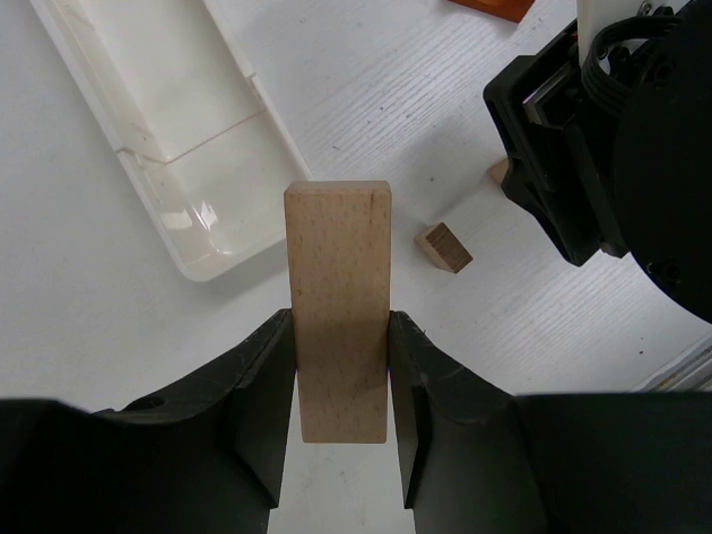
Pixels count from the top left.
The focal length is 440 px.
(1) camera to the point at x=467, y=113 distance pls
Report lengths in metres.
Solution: ~0.320 m
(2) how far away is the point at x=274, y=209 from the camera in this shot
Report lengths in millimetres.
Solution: ~323 mm
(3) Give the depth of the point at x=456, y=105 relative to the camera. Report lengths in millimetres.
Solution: ~319 mm
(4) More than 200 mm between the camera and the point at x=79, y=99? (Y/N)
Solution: Y
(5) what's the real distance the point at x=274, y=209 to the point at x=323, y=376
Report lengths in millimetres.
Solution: ~201 mm
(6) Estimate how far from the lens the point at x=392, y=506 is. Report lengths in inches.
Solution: ~13.1 in
